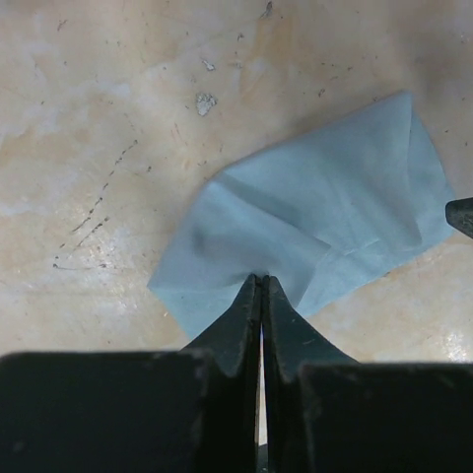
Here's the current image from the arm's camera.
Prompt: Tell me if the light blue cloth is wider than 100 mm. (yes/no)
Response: No.

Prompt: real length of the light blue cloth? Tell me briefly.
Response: I make the light blue cloth about 139 mm.

